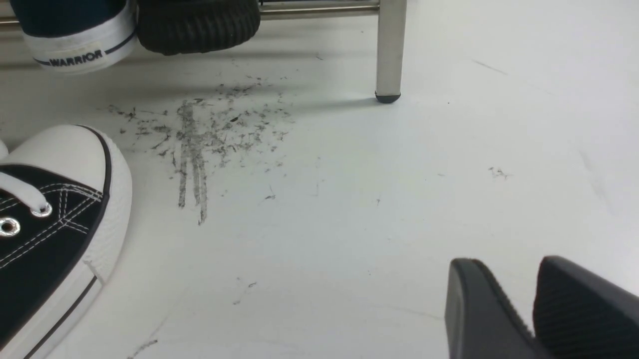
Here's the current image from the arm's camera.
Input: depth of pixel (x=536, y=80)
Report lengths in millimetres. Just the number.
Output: 410
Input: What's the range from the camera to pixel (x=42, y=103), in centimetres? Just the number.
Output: 40.6
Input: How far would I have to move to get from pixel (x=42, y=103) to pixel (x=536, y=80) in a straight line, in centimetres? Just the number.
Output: 44.3
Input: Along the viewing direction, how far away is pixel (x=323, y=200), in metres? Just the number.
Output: 0.309
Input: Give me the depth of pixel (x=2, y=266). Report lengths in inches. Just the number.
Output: 8.5
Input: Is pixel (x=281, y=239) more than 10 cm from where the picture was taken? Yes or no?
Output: Yes
